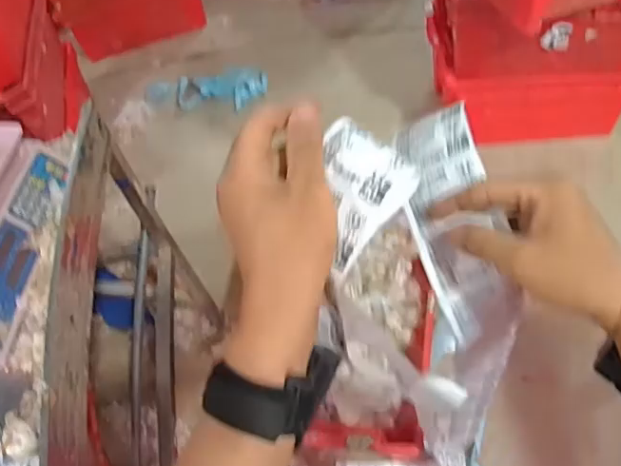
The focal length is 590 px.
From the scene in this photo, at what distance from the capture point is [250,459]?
30.2 centimetres

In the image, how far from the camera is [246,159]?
1.083ft

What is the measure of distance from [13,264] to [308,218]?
2.192ft

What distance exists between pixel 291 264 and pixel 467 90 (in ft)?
4.647

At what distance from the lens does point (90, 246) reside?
0.856m

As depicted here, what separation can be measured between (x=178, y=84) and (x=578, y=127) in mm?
1405

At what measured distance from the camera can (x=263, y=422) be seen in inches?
11.79

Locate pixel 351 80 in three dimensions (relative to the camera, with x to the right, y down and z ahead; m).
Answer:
(0.137, -0.561, 2.101)

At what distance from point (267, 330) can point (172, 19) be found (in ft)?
7.174

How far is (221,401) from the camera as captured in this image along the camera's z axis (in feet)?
1.011

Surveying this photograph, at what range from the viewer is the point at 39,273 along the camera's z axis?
815 mm

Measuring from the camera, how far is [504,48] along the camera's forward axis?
57.00 inches

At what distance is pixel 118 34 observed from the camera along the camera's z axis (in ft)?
7.487

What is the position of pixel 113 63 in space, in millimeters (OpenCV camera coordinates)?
(-811, -688, 2203)

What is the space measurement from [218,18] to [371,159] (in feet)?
7.406

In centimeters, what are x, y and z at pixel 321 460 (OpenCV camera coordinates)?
(1.5, 56.1, 137.6)

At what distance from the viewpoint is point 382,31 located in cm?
223.8
